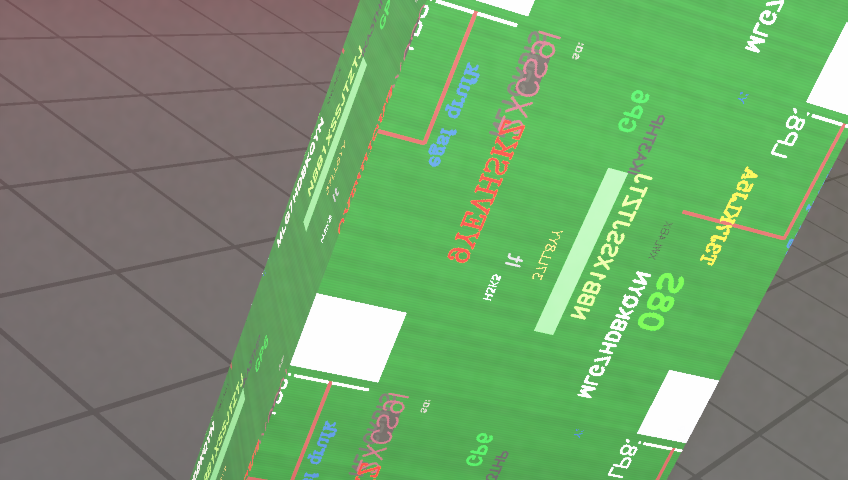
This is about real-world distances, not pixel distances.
| line length point [784, 266] to point [425, 34] | 45.2 cm. |
| range to point [469, 221] | 24.8 cm. |
| more distant: point [784, 266] or point [372, 307] | Point [784, 266]. |
| camera depth of point [629, 347] | 26.9 cm. |
